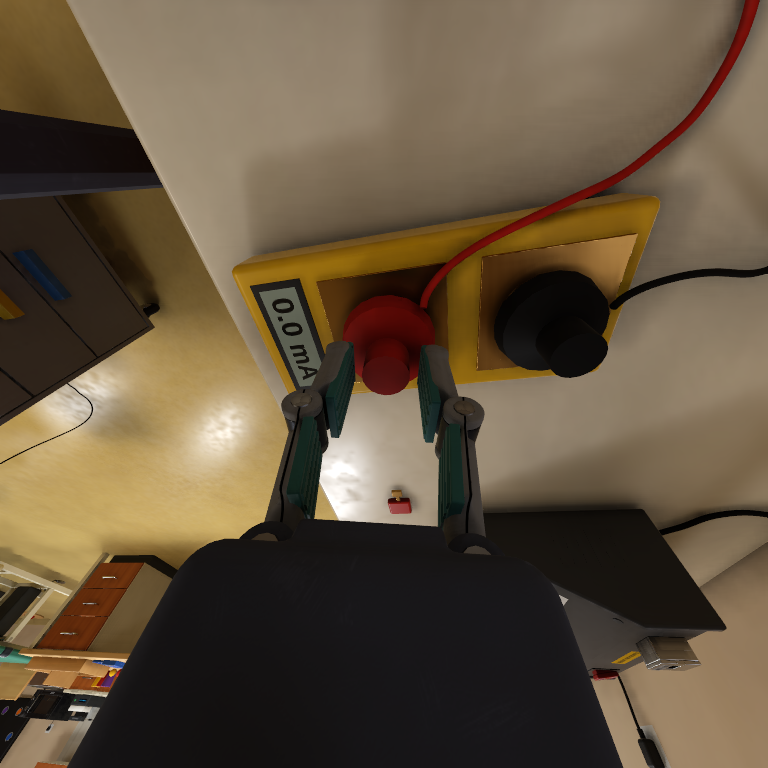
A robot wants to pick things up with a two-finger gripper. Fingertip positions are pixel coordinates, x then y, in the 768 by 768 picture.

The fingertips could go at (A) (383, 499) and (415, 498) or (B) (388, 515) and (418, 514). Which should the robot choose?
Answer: A

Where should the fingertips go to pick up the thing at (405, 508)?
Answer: [[380, 499], [419, 498]]

